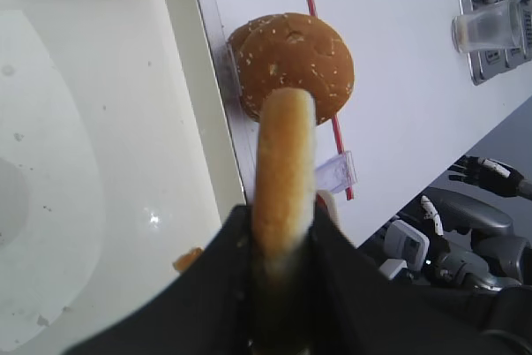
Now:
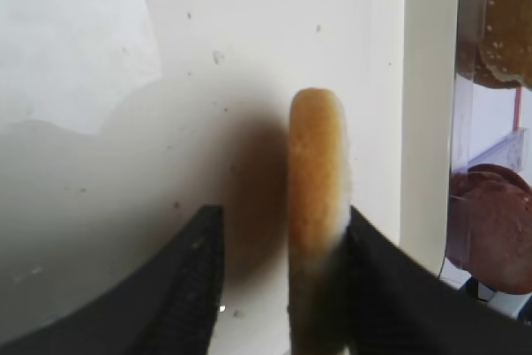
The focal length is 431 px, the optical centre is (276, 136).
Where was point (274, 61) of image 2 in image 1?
[68, 133]
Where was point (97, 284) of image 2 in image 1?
out of view
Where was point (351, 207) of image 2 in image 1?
on the gripper
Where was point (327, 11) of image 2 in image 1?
[110, 96]
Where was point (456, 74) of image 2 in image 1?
[227, 121]
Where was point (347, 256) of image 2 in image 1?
on the gripper
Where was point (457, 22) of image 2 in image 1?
[219, 87]
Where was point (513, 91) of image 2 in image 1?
[329, 124]
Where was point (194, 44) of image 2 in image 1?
out of view
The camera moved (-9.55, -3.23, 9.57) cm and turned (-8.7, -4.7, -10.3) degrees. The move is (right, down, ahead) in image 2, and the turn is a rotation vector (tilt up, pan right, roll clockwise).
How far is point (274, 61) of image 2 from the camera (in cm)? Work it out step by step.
Match in image 1: (68, 133)
Lens distortion: small
Without the rotation = (68, 133) rotated by (8.7, 4.7, 10.3) degrees = (116, 35)
Shift in x = 116 - 274 = -158 px
Pixels from centre = 116 - 276 = -160 px
Depth = (focal length · move right - pixels from centre · move ahead) / shift = (431 · (-9.55) - (-160) · 9.57) / (-158) = (-4116.05 - (-1531.2)) / (-158) = -2584.85 / (-158) = 16.4 cm
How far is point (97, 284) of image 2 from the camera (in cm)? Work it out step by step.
Match in image 1: out of view, so can't triangulate
Depth by eye ≈ 13.0 cm
